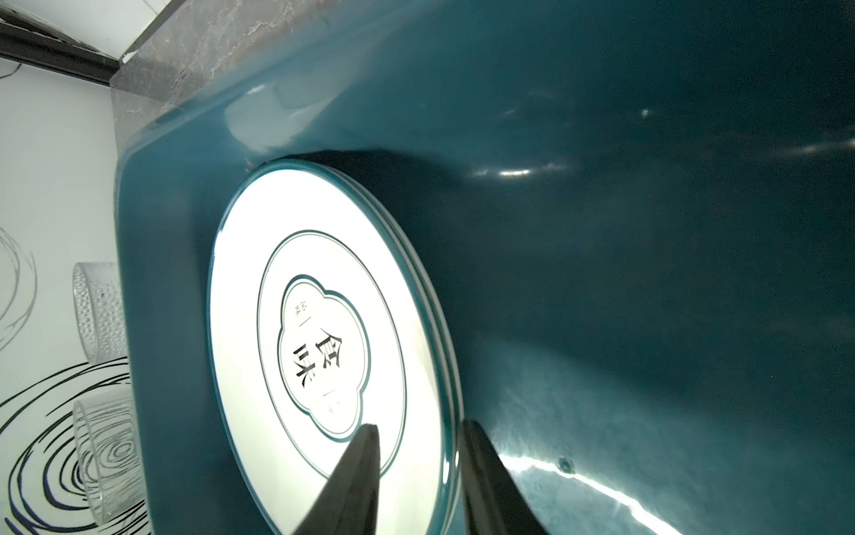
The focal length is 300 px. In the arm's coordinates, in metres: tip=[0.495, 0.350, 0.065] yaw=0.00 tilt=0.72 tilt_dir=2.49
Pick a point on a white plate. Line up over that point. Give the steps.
White plate: at (334, 353)
Spot straight below the gripper: (436, 416)
Gap right in the picture ≈ -0.073 m
Gap up in the picture ≈ 0.003 m
Picture right, in the arm's axes = (cos(yaw), sin(yaw)) = (cos(0.00), sin(0.00)) = (1.000, 0.000)
Picture up, in the arm's axes = (-sin(yaw), cos(yaw)) = (0.000, 1.000)
Move = gap right × picture right + gap up × picture up = -0.073 × (1.000, 0.000) + 0.003 × (0.000, 1.000) = (-0.073, 0.003) m
Goal = tip + move = (0.495, 0.350) + (-0.073, 0.003) = (0.422, 0.353) m
Length of the move = √((-0.073)² + 0.003²) = 0.073 m
Lined up before the move (within 0.02 m)? 0.073 ≥ 0.02, so no
